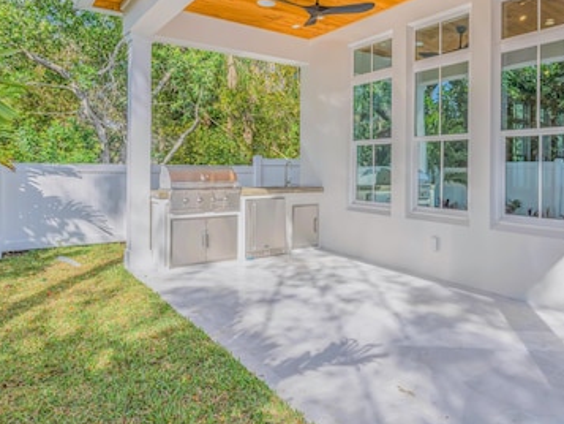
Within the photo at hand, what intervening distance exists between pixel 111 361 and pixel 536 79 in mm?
3880

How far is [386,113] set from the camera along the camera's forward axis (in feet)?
17.3

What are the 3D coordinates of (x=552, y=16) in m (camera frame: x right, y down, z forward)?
(2.30, -1.66, 3.41)

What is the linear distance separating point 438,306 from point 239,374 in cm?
189

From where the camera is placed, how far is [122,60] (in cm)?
936

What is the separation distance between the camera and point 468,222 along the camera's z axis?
422cm

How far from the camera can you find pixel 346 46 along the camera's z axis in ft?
19.0

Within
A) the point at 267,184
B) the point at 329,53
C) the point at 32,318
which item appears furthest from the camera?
the point at 267,184

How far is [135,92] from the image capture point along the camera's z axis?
5.27 metres

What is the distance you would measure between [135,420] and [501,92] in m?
3.76

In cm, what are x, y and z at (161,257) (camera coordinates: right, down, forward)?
(-132, 49, 543)

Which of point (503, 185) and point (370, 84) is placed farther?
point (370, 84)

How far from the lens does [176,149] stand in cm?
1060

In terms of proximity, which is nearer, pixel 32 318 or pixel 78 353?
pixel 78 353

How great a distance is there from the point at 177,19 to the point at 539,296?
194 inches

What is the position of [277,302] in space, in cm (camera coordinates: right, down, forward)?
(-1, 79, 410)

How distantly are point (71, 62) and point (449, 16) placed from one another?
746 centimetres

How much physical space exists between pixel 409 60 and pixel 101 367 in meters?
4.08

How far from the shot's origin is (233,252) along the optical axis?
5718 mm

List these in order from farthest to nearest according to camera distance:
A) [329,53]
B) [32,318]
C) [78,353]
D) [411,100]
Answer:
[329,53]
[411,100]
[32,318]
[78,353]

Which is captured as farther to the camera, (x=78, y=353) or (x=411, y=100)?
(x=411, y=100)

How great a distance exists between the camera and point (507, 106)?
385 centimetres

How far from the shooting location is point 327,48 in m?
6.12
